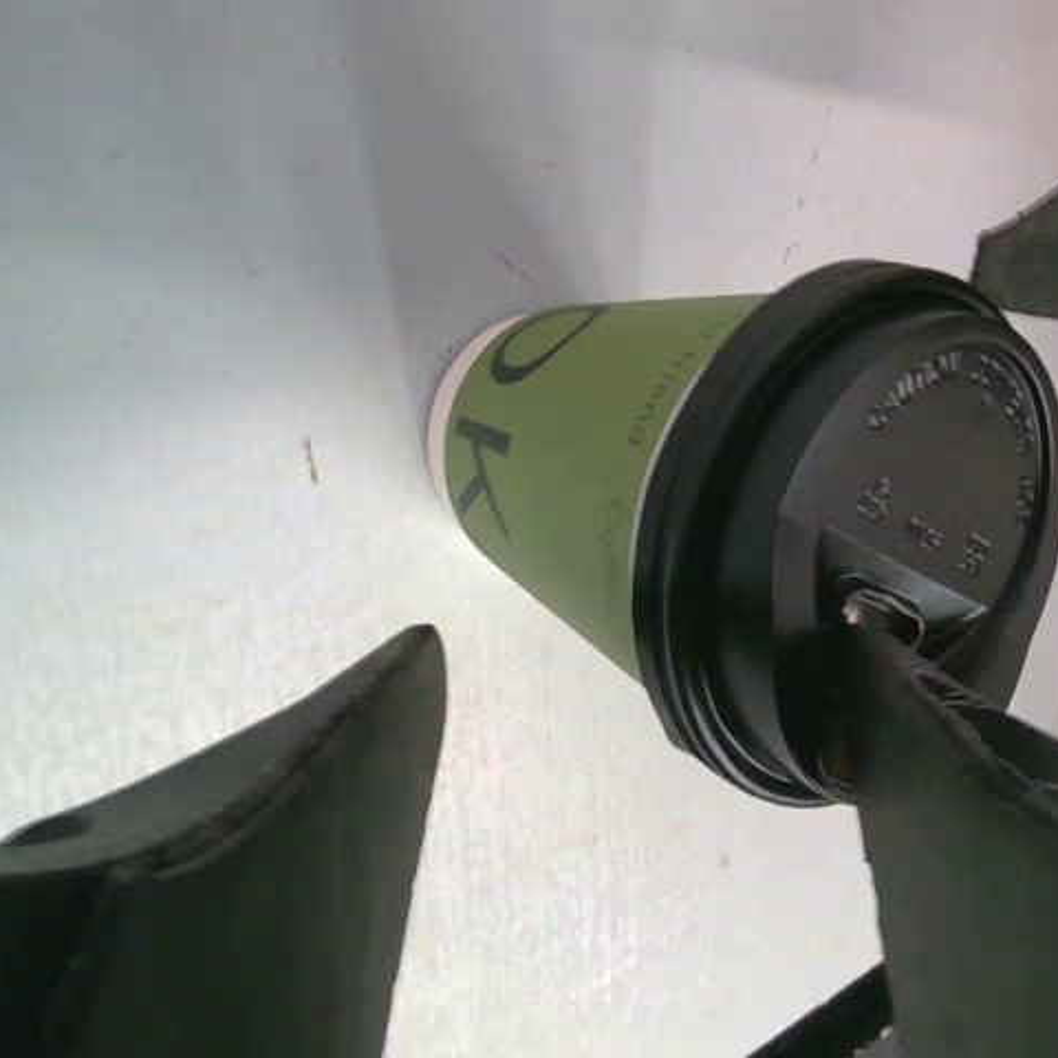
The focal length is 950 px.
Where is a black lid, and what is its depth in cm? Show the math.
Pixel: (856, 474)
Edge pixels: (761, 796), (935, 273)
Apparent size = √((935 − 761)² + (796 − 273)²) = 551 px
True size ≈ 8.5 cm
Distance = focal length × true size ÷ apparent size = 950 × 8.5 ÷ 551 = 14.7 cm
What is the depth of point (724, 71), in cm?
25.7
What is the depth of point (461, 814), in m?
0.245
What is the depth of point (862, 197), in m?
0.304
